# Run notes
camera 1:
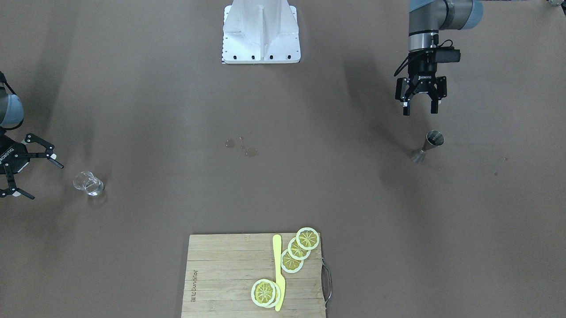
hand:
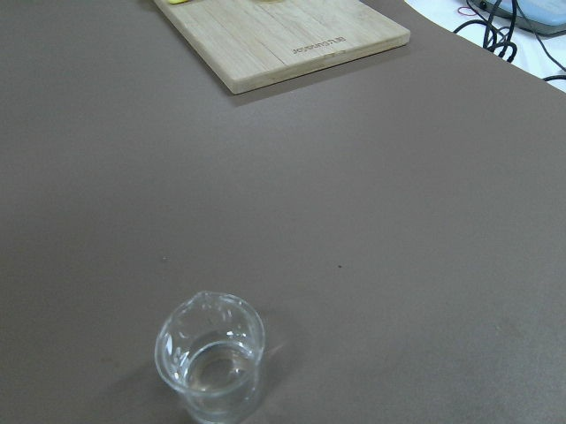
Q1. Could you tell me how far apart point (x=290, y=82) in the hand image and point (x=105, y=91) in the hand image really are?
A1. 20 centimetres

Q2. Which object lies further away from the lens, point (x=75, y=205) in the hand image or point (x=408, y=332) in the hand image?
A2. point (x=75, y=205) in the hand image

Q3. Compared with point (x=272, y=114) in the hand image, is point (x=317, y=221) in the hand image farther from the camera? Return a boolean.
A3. false

